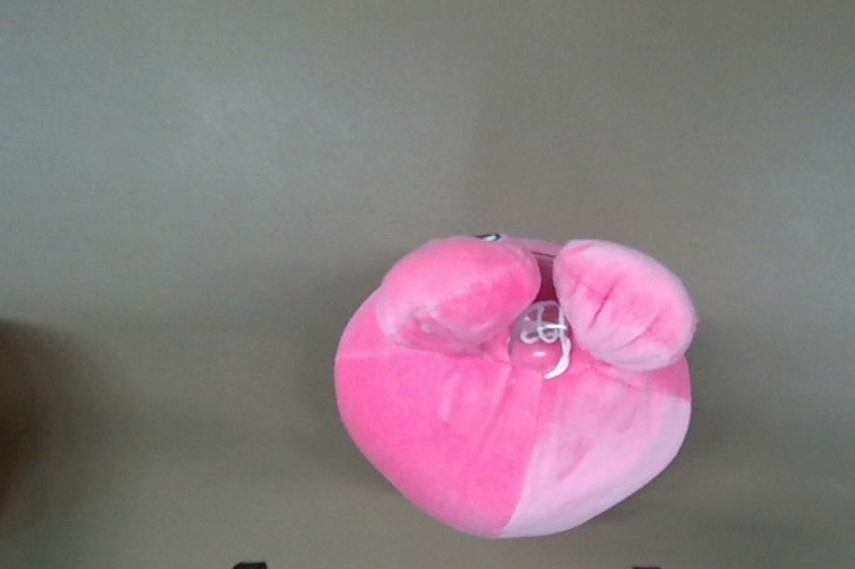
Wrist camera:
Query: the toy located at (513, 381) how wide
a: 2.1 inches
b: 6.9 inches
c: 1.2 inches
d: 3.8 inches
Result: b
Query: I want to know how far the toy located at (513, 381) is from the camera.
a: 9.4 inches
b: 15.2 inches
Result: a
